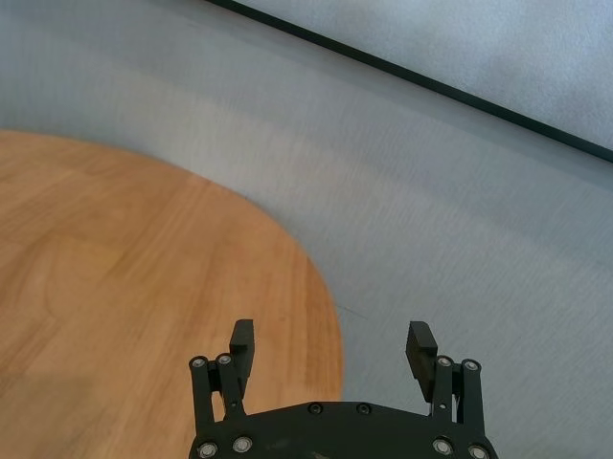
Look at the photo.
From the viewpoint of this photo, the point at (x=333, y=385) is 32.7 centimetres away.
The distance from the camera to the point at (x=169, y=280) is 37.2 centimetres.
The distance from the camera to the point at (x=149, y=51) comes out to 53.9 centimetres.
